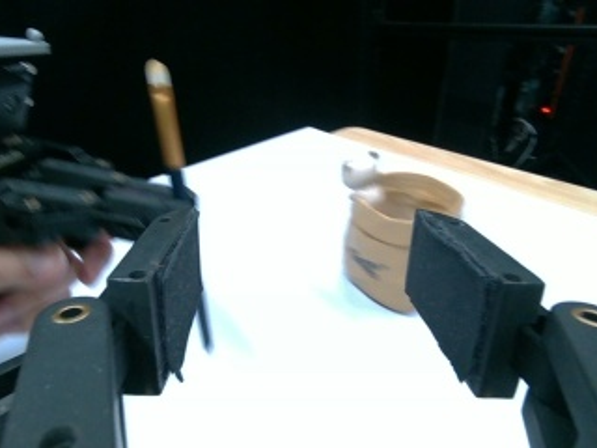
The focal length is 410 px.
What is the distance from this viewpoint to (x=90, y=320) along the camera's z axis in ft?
0.204

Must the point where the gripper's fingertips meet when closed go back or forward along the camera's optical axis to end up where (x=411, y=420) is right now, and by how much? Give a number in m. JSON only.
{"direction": "forward", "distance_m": 0.109}

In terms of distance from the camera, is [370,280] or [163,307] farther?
[370,280]

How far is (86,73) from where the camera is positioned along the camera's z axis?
1.083m

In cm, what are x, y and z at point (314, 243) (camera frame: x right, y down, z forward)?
(1.4, 1.8, 37.8)

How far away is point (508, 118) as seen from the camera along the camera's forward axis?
178.0cm

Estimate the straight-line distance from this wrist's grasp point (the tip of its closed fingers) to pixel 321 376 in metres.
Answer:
0.162

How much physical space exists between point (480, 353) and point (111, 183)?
182 mm

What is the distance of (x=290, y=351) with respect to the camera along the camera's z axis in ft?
0.874

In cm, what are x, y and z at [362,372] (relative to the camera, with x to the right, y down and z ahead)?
(3.9, 9.1, 25.1)

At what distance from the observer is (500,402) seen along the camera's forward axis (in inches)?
9.05

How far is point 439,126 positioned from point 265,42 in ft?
2.212

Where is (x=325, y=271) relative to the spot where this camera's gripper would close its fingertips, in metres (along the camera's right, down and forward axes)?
(0.021, 0.033, 0.227)

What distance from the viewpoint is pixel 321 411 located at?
22.9 centimetres

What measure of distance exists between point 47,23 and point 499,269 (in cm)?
125.4

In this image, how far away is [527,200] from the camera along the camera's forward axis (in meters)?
0.424

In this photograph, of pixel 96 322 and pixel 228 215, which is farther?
pixel 228 215

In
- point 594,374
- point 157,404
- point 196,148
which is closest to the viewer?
point 594,374

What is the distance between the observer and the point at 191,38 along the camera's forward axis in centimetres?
121.1

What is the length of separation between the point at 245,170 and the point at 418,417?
0.384 metres

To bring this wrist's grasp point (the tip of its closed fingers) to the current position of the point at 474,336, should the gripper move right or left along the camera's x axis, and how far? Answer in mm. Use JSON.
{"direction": "right", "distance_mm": 32}

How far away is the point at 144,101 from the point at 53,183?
111.7 centimetres

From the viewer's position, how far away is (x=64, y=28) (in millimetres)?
1015

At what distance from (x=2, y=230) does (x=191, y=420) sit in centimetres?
14.1

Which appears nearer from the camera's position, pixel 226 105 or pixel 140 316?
pixel 140 316

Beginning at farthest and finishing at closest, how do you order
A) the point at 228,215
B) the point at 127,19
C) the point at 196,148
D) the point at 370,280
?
the point at 196,148 > the point at 127,19 > the point at 228,215 > the point at 370,280

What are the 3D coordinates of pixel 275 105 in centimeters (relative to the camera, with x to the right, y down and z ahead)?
(-8.7, -43.0, 146.8)
